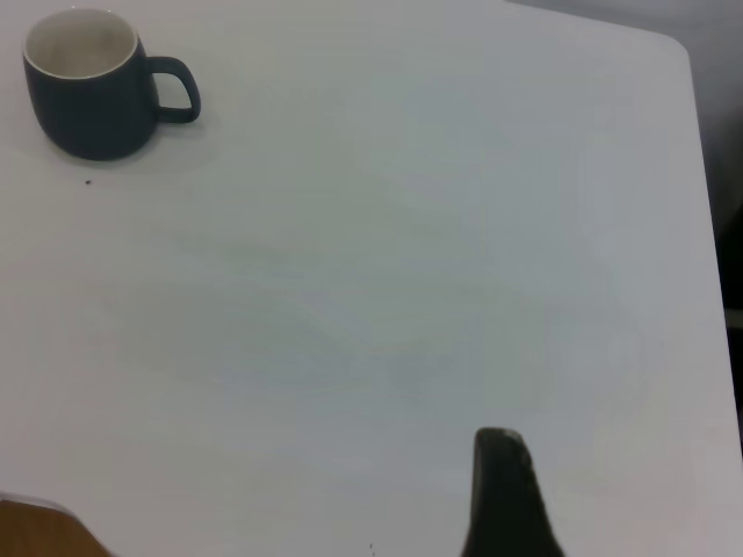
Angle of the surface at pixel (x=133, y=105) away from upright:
1 degree
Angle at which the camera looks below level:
59 degrees
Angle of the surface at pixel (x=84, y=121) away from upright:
0 degrees
